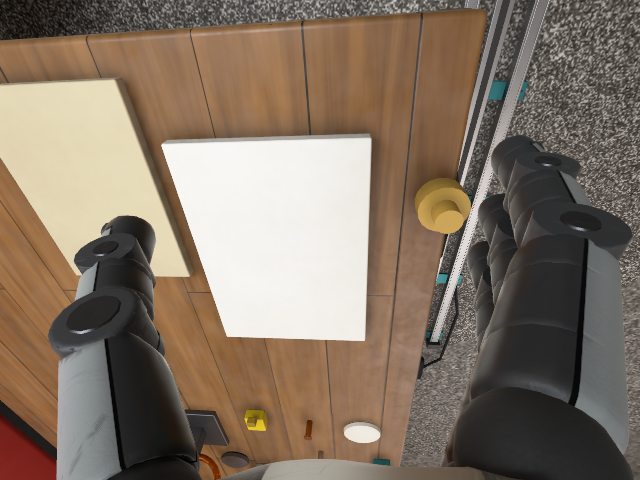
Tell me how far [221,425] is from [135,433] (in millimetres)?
1031

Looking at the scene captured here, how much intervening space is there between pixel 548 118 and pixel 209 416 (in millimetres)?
1473

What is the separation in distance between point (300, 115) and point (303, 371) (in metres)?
0.57

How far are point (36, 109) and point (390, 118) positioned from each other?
0.46 metres

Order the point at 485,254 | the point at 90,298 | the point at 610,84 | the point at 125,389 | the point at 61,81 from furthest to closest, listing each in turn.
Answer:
the point at 610,84, the point at 61,81, the point at 485,254, the point at 90,298, the point at 125,389

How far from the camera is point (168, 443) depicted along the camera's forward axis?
0.203 ft

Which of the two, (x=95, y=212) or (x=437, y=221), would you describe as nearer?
(x=437, y=221)

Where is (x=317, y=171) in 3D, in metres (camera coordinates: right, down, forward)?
(-0.003, -0.092, 0.444)

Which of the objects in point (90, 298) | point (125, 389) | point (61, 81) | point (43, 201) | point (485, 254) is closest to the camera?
point (125, 389)

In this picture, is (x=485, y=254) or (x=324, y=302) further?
(x=324, y=302)

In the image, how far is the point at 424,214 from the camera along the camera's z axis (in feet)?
1.50

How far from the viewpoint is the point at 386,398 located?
0.79 m

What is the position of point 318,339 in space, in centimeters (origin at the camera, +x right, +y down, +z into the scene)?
(-0.3, 19.6, 65.1)

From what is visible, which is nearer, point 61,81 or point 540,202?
point 540,202

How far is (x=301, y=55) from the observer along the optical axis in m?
0.38

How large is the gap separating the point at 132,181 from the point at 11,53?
19.6 centimetres

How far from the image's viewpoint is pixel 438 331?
1832 millimetres

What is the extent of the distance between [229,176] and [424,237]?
0.31 m

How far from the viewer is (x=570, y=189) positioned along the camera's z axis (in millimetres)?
81

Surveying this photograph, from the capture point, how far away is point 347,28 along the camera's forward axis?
0.36 metres

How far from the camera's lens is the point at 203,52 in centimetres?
39.0

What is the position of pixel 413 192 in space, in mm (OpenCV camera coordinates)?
(134, -68, 472)

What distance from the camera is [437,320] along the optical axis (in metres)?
1.78
